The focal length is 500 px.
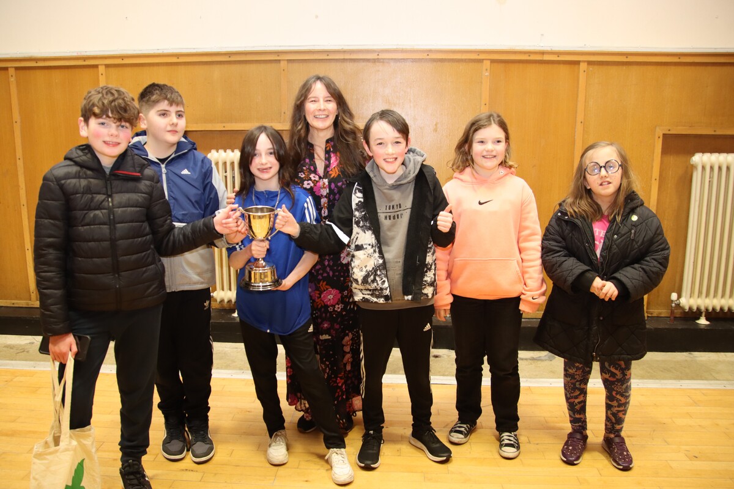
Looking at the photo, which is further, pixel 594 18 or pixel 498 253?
pixel 594 18

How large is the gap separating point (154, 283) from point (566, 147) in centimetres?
301

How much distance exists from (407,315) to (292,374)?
0.68m

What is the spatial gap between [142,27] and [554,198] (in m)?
3.35

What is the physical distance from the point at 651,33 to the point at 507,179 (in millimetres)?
2307

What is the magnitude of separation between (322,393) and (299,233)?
0.71 m

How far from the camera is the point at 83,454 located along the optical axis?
1.78 meters

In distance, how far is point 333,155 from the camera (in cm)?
223

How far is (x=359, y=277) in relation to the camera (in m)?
2.07

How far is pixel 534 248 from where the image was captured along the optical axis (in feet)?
7.19

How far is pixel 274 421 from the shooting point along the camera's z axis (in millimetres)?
2277

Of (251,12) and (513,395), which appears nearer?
(513,395)

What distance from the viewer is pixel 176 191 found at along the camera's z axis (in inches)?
83.7

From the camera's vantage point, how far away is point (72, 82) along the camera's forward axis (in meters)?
3.83

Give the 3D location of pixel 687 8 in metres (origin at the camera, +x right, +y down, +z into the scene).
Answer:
(2.29, -1.68, 3.57)

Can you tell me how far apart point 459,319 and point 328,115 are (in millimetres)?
1097

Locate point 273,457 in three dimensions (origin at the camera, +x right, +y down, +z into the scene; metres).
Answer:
(-0.42, 0.95, 2.23)

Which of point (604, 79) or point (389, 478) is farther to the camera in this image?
point (604, 79)

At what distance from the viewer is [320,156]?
7.38ft

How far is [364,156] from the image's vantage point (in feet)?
7.42

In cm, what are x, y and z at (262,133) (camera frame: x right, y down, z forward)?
(-43, -46, 205)
